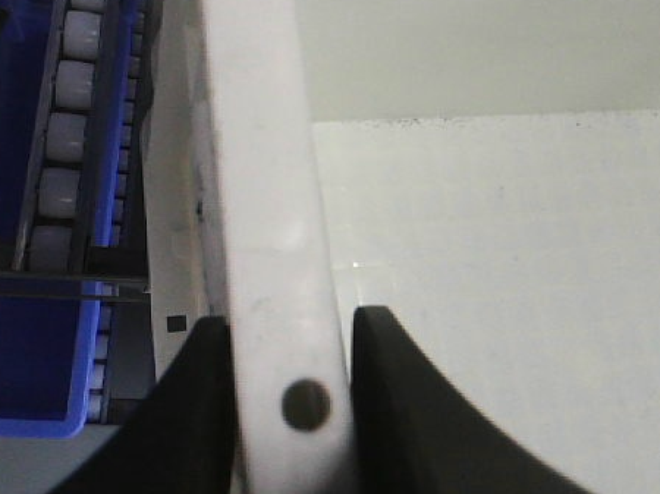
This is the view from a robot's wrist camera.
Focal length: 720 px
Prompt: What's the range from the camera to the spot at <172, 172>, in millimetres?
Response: 237 millimetres

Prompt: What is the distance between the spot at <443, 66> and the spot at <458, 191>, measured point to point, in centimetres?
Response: 6.8 centimetres

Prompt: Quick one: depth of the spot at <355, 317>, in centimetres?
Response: 11.7 centimetres

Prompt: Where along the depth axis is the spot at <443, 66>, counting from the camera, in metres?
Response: 0.299 metres

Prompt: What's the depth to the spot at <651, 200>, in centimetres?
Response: 36.3 centimetres

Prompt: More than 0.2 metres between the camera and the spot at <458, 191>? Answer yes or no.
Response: yes

